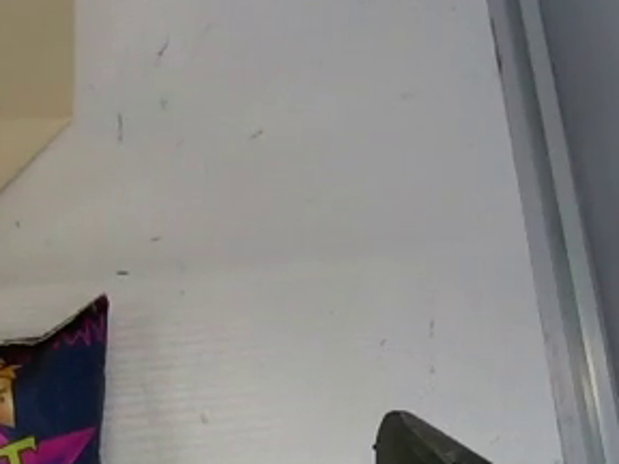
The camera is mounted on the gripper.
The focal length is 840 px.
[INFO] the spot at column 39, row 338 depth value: 0.327 m
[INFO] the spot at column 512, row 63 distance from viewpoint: 0.458 m
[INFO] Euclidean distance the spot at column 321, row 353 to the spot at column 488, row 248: 0.096 m
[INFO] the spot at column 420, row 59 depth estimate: 0.437 m
